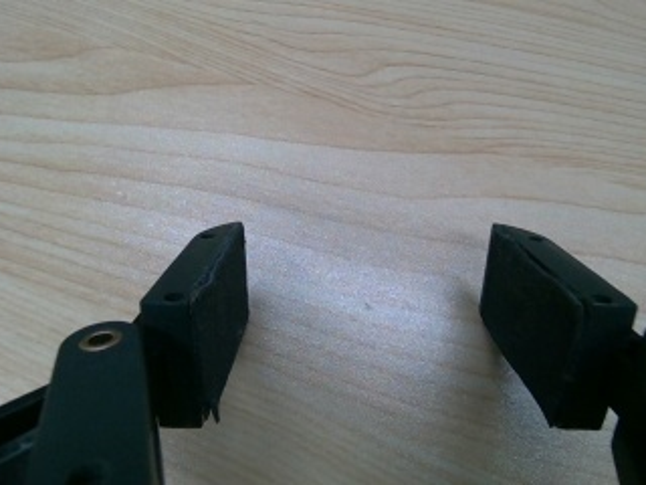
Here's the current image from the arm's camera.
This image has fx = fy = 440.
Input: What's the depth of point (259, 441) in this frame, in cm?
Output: 9.3 centimeters
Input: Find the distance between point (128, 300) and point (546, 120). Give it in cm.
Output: 13.3 centimeters
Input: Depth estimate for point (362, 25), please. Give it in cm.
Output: 16.0 centimeters
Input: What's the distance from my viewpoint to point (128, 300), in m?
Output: 0.109 meters
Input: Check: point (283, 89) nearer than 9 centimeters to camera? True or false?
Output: false
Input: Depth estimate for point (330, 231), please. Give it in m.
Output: 0.117 meters
